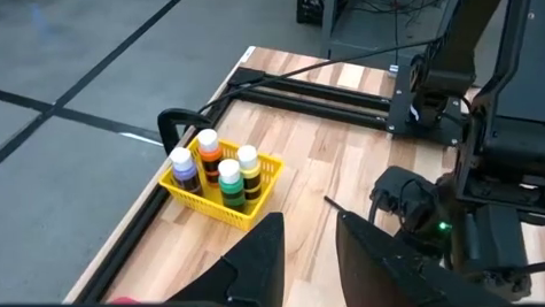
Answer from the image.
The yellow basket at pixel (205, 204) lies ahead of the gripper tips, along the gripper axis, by 37.2 centimetres.
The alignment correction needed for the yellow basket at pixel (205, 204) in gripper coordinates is 11.6 centimetres to the left and 17.1 centimetres down.
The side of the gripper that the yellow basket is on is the left.
